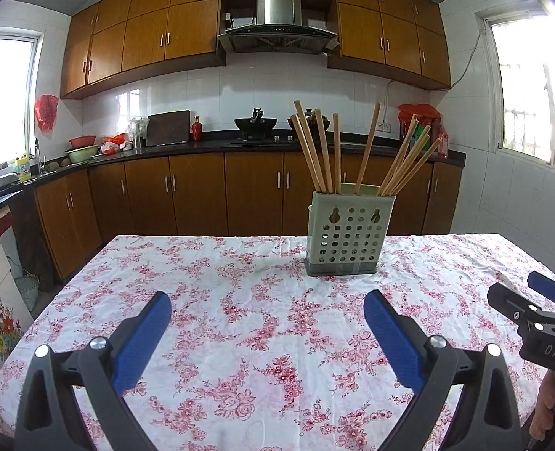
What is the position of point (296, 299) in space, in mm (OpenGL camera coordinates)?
(28, -104, -318)

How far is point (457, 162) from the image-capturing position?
1445 mm

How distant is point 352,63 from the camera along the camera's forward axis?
1.461m

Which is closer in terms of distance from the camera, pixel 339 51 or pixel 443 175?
pixel 339 51

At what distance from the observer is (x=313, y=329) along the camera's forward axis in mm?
265

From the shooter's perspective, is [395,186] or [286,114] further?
[286,114]

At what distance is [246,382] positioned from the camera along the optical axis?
194 millimetres

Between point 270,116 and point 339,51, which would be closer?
point 339,51

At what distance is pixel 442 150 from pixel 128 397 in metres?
2.150

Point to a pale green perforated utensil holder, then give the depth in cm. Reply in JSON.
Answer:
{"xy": [348, 234], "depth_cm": 35.0}

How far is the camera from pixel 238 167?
4.643ft

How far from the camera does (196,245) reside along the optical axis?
1.487ft

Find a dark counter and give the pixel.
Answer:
(213, 142)

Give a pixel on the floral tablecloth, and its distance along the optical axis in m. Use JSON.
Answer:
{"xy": [254, 335], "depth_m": 0.255}

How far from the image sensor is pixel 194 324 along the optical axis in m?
0.263

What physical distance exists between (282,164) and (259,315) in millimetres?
1243

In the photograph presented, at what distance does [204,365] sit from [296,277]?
205 millimetres

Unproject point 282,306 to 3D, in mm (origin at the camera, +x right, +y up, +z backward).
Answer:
(7, -109, -305)

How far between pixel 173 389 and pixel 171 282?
190 mm

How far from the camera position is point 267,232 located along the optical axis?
1.599m
